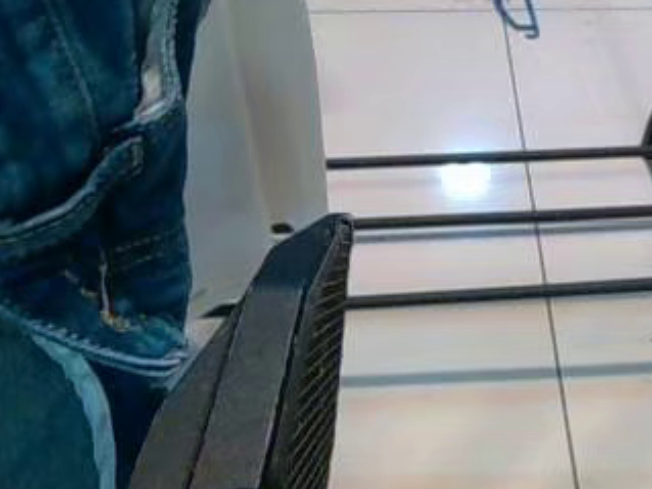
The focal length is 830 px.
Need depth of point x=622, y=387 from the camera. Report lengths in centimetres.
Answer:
88.8 cm
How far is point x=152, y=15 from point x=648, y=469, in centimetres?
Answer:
75.6 cm
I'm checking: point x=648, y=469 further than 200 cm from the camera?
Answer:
no
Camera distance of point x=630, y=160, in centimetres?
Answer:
110.2 cm
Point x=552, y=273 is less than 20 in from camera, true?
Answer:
no
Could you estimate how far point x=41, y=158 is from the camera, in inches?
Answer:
7.9 in
